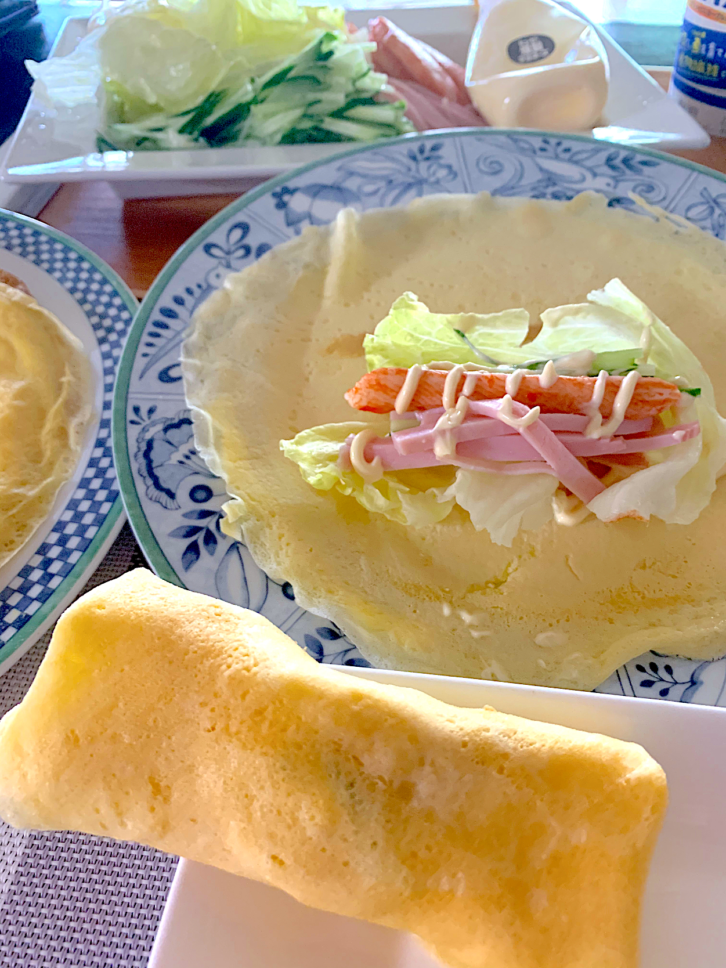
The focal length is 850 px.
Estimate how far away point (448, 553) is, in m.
0.221
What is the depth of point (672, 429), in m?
0.222
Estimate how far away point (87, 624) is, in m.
0.151
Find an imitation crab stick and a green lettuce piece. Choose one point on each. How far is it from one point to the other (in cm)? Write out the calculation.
Imitation crab stick: pixel (494, 387), depth: about 22.6 cm
Green lettuce piece: pixel (375, 497), depth: about 22.5 cm
Offset in the image plane: about 4.3 cm
Depth offset = 22.6 - 22.5 = 0.1 cm
Straight-line distance = sqrt(offset in the image plane^2 + depth offset^2) = sqrt(4.3^2 + 0.1^2) = 4.3 cm
